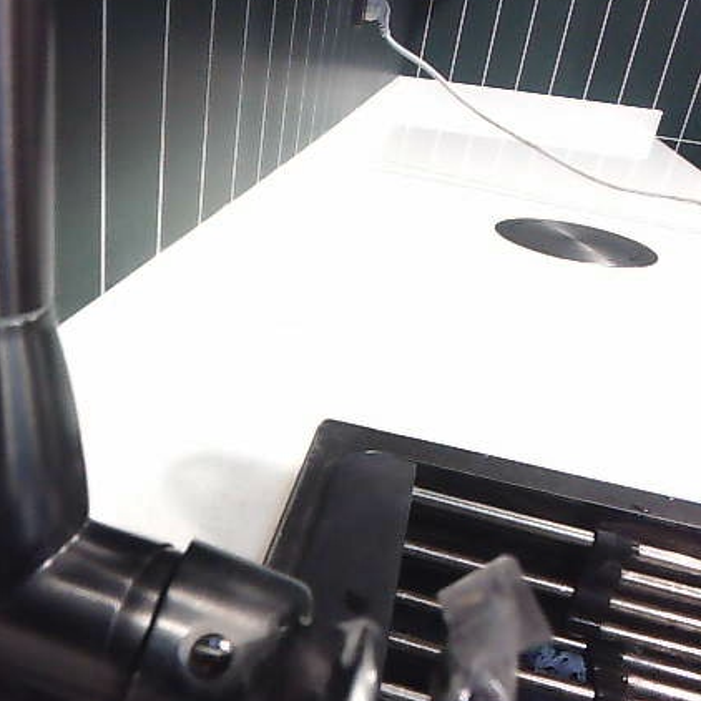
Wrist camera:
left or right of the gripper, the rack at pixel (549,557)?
right
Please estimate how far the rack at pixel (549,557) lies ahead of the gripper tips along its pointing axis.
21.4 cm
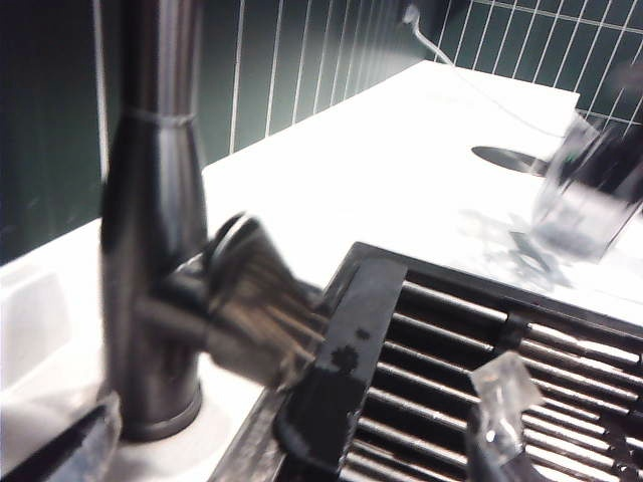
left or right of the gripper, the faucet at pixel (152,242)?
left
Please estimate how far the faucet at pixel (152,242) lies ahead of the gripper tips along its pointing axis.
8.0 cm
